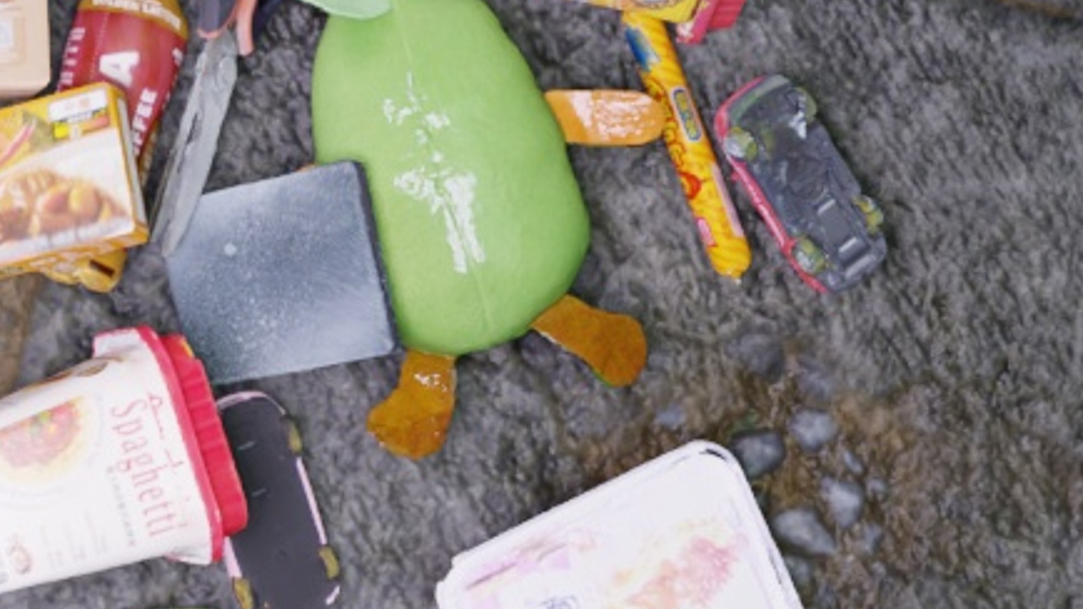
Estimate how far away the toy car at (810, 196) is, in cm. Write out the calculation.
Opposite edges: (740, 85), (859, 280)
Actual size ≈ 12.1 cm
Apparent size = sqrt((859 - 740)^2 + (280 - 85)^2) = 228 px
Focal length ≈ 2290 px
Distance = focal length * actual size / apparent size = 2290 * 12.1 / 228 = 121.5 cm
